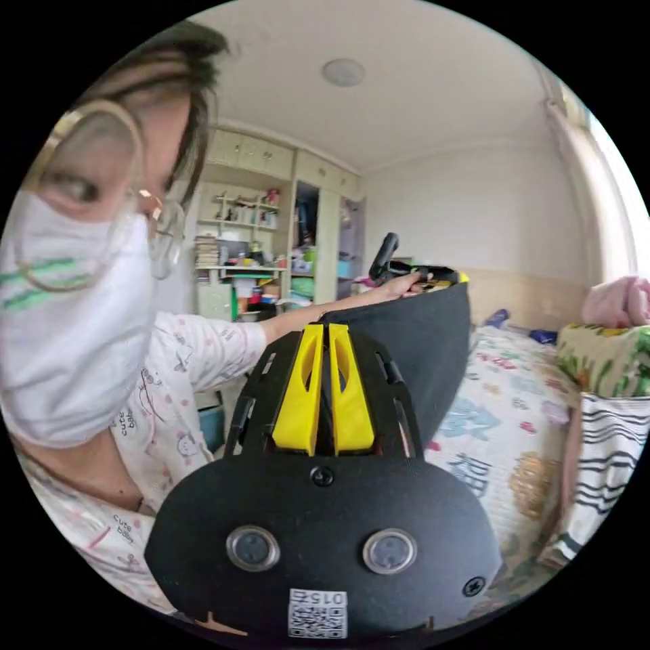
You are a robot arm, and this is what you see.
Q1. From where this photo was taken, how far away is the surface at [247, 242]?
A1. Roughly 3528 millimetres

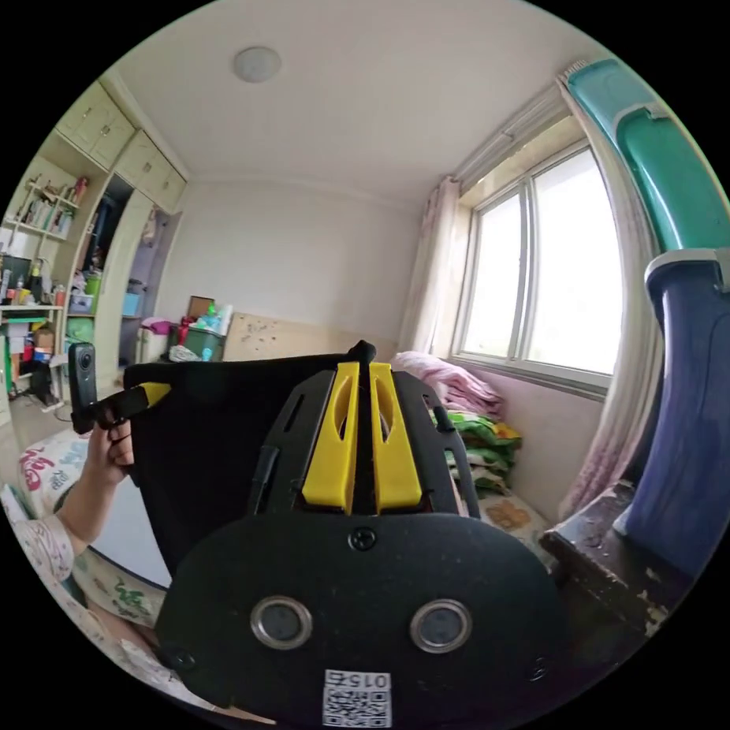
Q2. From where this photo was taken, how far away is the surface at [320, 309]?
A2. Roughly 3583 millimetres

